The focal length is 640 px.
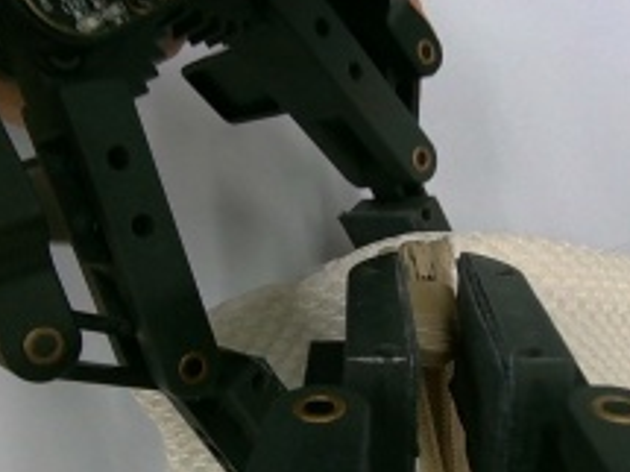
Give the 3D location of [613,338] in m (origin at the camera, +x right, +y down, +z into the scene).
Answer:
(0.070, 0.024, 0.142)

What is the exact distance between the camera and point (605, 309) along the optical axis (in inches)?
5.67

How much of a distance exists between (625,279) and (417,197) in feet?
0.184

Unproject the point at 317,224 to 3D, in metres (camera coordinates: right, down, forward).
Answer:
(0.001, -0.003, 0.180)

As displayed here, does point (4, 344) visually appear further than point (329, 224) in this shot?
No

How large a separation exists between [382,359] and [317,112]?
7.5cm

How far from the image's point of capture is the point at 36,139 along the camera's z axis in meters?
0.099

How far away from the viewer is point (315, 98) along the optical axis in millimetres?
131

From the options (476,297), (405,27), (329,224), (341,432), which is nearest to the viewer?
(341,432)

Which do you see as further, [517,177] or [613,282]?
[517,177]

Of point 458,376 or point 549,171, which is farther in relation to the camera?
point 549,171

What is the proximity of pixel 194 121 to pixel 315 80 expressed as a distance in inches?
3.10

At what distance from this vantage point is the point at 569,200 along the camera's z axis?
178 millimetres

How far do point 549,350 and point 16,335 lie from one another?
0.251 ft

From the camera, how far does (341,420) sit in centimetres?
6.4

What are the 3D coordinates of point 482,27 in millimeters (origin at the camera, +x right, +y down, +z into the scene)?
(55, -68, 208)

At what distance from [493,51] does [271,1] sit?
4.30 inches

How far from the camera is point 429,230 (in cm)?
13.9

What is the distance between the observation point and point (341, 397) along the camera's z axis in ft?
0.222

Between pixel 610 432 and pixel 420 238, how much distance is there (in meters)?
0.058

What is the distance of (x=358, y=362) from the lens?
7.1cm

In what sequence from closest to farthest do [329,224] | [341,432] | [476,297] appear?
[341,432] < [476,297] < [329,224]

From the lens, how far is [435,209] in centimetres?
14.1
